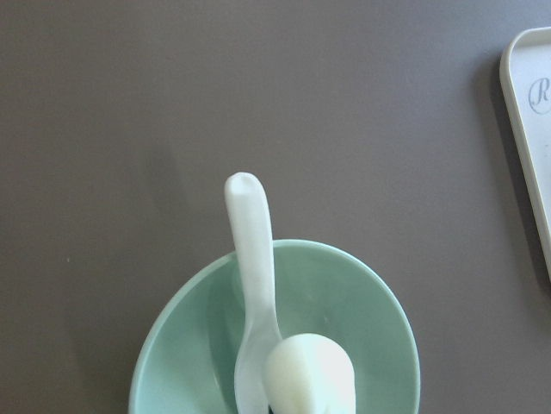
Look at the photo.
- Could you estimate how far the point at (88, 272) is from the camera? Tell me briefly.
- Depth: 208mm.
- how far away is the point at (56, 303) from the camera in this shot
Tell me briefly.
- Approximately 202mm.
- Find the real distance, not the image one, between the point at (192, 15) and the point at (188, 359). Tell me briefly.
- Around 190mm, point to point.
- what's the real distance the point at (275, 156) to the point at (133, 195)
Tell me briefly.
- It's about 84mm.
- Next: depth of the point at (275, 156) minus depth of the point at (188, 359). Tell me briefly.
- The gap is 49mm.
